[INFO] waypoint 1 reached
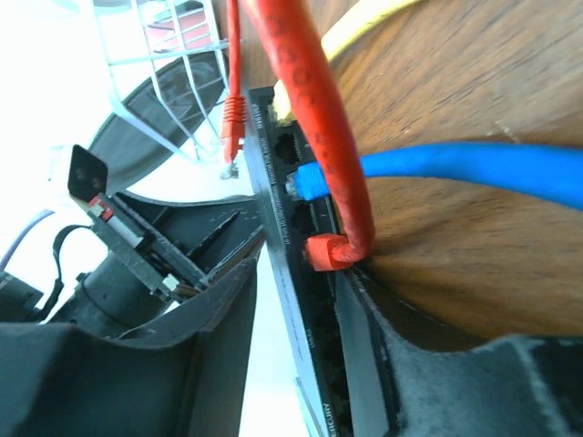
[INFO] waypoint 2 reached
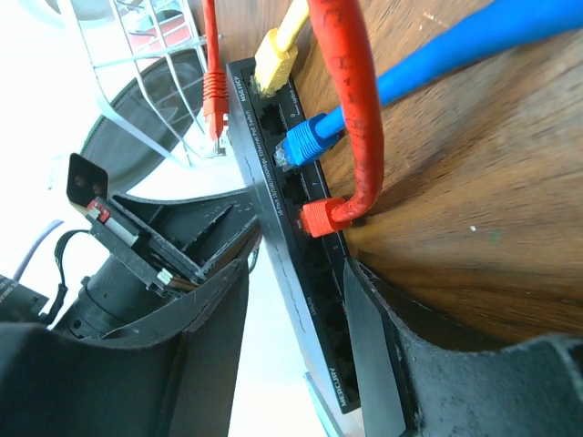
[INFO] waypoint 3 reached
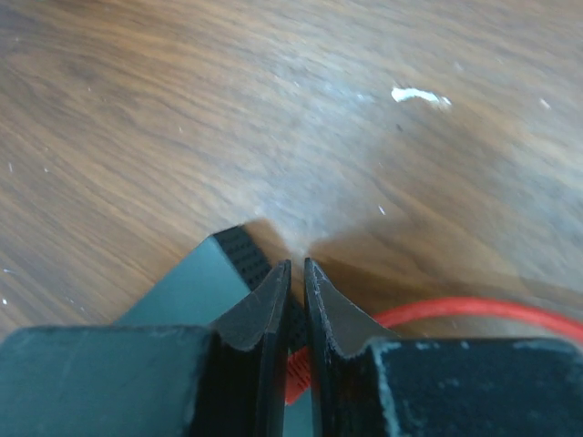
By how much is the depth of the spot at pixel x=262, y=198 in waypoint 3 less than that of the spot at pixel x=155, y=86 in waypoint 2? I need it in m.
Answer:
0.171 m
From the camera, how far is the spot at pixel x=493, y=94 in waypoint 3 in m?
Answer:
Roughly 0.122 m
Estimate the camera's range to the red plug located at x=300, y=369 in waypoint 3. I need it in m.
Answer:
Roughly 0.140 m
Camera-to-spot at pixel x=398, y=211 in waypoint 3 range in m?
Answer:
Roughly 0.141 m
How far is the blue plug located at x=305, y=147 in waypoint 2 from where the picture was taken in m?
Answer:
Roughly 0.126 m
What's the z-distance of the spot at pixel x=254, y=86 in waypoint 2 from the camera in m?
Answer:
Roughly 0.146 m
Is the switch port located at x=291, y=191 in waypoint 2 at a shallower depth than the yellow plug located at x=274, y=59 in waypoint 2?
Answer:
Nope
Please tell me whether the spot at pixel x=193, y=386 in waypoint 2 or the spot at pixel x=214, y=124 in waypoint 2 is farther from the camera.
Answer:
The spot at pixel x=214, y=124 in waypoint 2
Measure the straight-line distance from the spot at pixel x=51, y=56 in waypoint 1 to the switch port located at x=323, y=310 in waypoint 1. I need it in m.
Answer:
Roughly 0.724 m
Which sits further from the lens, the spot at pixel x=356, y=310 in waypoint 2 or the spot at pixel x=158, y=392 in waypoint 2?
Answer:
The spot at pixel x=356, y=310 in waypoint 2
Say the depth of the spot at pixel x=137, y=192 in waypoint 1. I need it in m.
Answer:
Roughly 0.638 m
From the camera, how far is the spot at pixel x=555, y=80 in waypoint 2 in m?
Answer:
Roughly 0.045 m
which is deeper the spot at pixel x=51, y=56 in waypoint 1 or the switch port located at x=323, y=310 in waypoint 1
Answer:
The spot at pixel x=51, y=56 in waypoint 1
